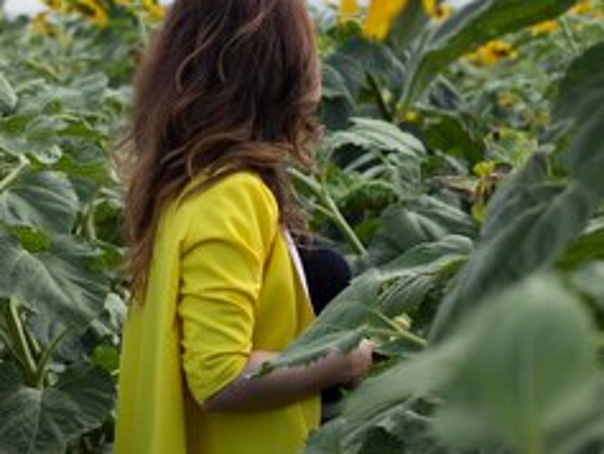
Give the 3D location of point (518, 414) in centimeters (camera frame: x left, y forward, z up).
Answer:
(-7, 56, -6)

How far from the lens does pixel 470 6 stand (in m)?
1.01

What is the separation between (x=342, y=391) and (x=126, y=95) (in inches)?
68.4

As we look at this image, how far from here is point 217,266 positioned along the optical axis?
214 centimetres

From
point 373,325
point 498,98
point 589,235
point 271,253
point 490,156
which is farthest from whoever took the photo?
point 498,98

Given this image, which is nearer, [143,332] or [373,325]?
[373,325]

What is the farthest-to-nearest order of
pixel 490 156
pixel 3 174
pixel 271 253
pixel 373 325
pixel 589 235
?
pixel 490 156
pixel 3 174
pixel 271 253
pixel 373 325
pixel 589 235

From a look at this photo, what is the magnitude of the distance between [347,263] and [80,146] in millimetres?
646

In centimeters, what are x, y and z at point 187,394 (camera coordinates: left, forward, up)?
(15, 222, -21)

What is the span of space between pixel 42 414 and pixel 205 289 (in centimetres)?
36

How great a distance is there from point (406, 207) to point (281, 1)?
1.16 ft

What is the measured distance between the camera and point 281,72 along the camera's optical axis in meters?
2.28

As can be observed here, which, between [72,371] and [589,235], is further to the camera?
[72,371]

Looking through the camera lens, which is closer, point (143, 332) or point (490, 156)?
point (143, 332)

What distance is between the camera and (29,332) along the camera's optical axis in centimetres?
252

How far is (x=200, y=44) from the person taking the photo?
2295mm

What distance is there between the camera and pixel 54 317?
7.25 ft

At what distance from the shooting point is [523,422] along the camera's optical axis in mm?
563

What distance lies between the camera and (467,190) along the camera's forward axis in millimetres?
2879

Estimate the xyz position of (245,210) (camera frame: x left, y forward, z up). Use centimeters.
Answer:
(7, 216, 2)

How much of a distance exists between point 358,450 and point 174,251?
663 millimetres

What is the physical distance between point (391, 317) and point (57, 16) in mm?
4816

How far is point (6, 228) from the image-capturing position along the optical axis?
7.97 ft
